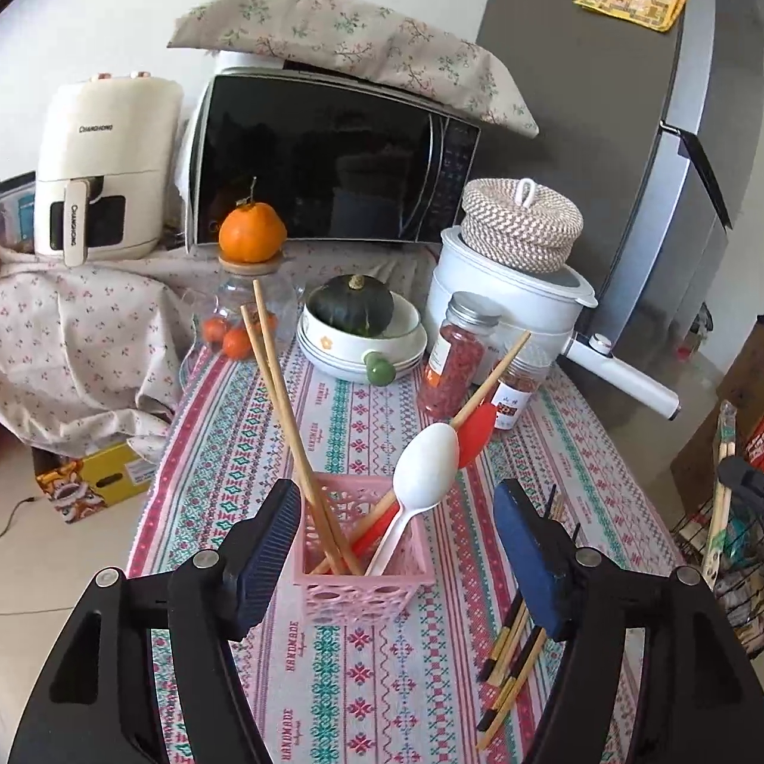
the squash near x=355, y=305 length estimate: 0.11 m
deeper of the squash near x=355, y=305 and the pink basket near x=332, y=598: the squash
